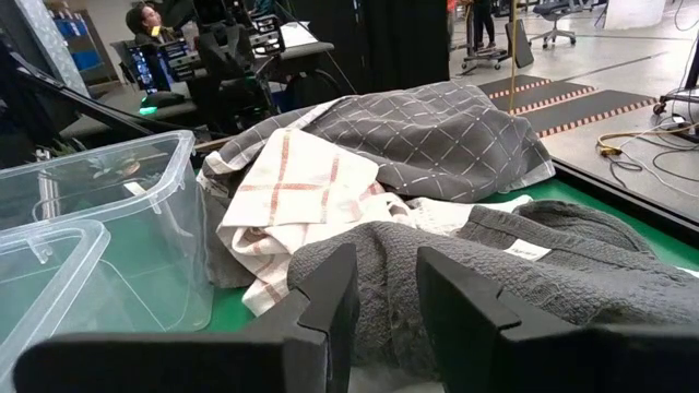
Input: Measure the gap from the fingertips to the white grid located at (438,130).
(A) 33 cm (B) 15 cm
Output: A
